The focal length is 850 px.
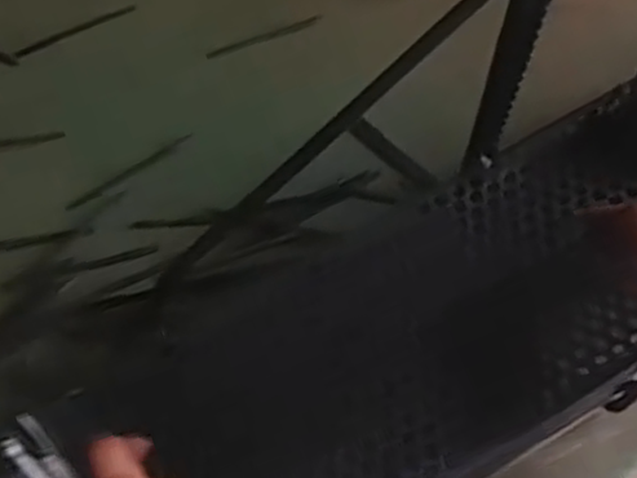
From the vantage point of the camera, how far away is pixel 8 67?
2.086 feet

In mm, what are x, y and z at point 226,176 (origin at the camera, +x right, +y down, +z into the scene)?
(-65, -44, 596)

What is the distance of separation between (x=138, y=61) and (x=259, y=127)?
112 millimetres

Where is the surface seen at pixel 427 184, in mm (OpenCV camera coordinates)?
(73, -38, 578)

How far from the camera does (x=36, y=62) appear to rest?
0.639 m

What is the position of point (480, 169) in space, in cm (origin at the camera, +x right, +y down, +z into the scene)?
(9.2, -4.0, 48.7)

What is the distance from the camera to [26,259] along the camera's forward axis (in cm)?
56.0

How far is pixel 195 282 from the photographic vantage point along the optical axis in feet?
1.803

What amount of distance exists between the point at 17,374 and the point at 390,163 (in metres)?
0.281

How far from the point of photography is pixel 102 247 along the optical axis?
567 mm

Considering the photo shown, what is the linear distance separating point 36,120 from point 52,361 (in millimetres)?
187

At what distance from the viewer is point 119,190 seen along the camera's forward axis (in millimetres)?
590

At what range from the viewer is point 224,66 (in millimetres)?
640

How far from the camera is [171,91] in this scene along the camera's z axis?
63.0 centimetres

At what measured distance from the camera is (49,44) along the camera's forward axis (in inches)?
25.54

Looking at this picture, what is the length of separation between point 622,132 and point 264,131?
0.810 ft
